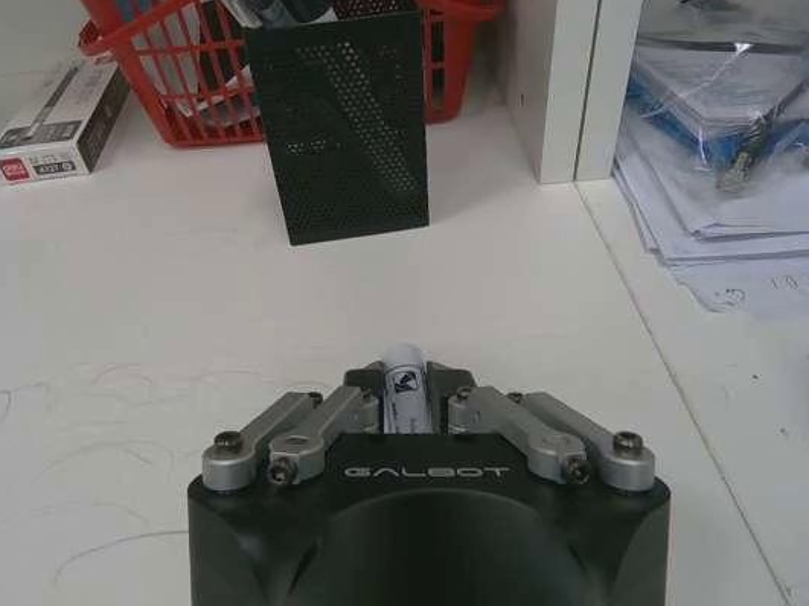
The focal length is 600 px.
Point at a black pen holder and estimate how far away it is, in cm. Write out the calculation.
Pixel: (342, 105)
Edges: (261, 118), (422, 93)
Apparent span = sqrt((422 - 261)**2 + (118 - 93)**2) = 163 px
True span ~ 7.0 cm
Depth = focal length * true span / apparent span = 600 * 7.0 / 163 = 25.8 cm
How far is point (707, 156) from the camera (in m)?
0.28
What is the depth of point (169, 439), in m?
0.22
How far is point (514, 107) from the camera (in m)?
0.36
